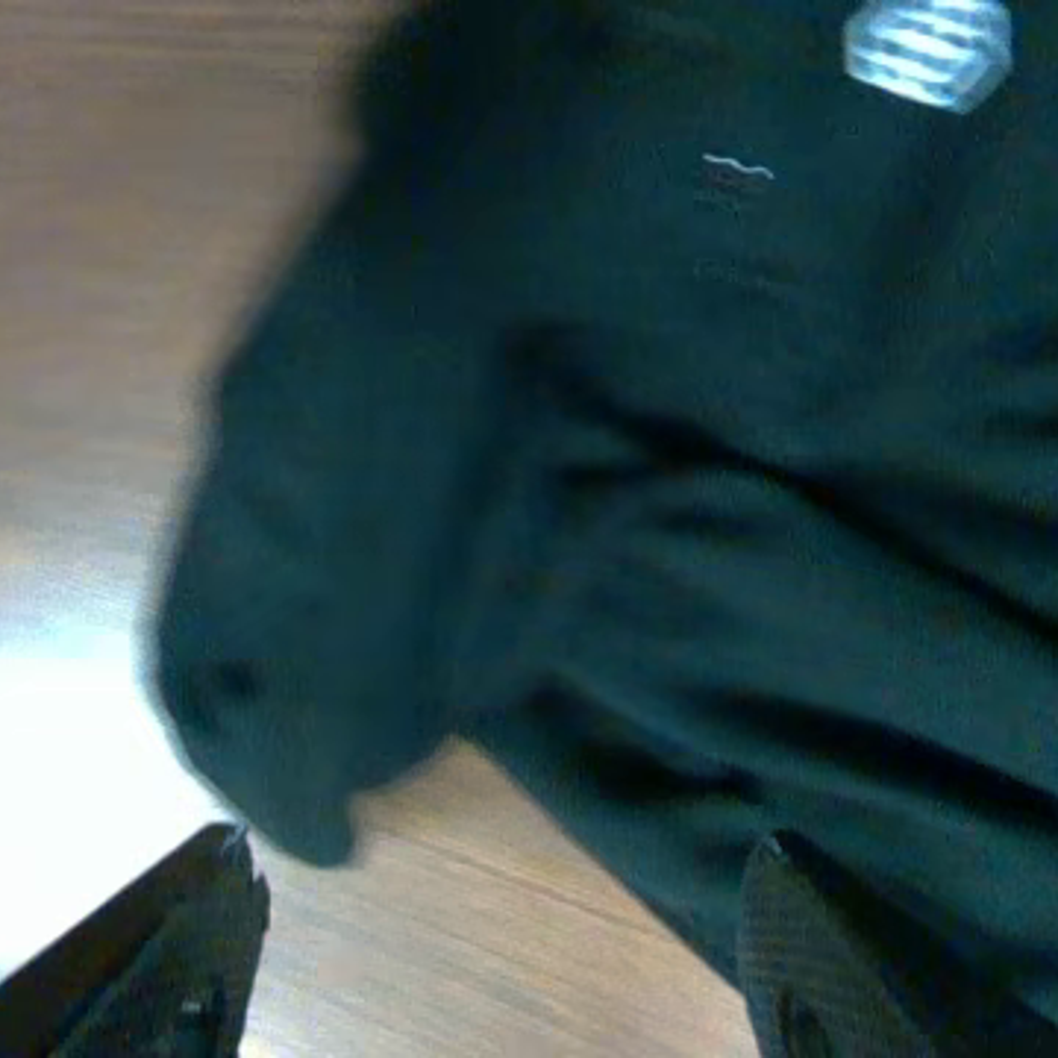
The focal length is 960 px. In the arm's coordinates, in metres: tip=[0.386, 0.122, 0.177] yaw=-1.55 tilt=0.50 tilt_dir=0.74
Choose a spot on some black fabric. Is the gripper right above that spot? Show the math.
Black fabric: at (847, 489)
Spot straight below the gripper: (721, 612)
Offset right in the image ≈ 0.032 m
Offset up in the image ≈ 0.034 m
Image right, in the arm's axes = (cos(yaw), sin(yaw)) = (cos(-1.55), sin(-1.55)) = (0.021, -1.000)
Image up, in the arm's axes = (-sin(yaw), cos(yaw)) = (1.000, 0.021)
Move = offset right · image right + offset up · image up = 0.032 · (0.021, -1.000) + 0.034 · (1.000, 0.021) = (0.035, -0.031) m
New position = tip + move = (0.386, 0.122) + (0.035, -0.031) = (0.421, 0.091) m
Distance to move = √(0.035² + (-0.031)²) = 0.047 m
Lined up (within 0.02 m)? 0.047 ≥ 0.02, so no
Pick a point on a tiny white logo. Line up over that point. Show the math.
Tiny white logo: at (927, 45)
Spot straight below the gripper: (721, 612)
Offset right in the image ≈ 0.048 m
Offset up in the image ≈ 0.146 m
Image right, in the arm's axes = (cos(yaw), sin(yaw)) = (cos(-1.55), sin(-1.55)) = (0.021, -1.000)
Image up, in the arm's axes = (-sin(yaw), cos(yaw)) = (1.000, 0.021)
Move = offset right · image right + offset up · image up = 0.048 · (0.021, -1.000) + 0.146 · (1.000, 0.021) = (0.147, -0.045) m
New position = tip + move = (0.386, 0.122) + (0.147, -0.045) = (0.533, 0.077) m
Distance to move = √(0.147² + (-0.045)²) = 0.154 m
Lined up to begin with (within 0.02 m)? 0.154 ≥ 0.02, so no
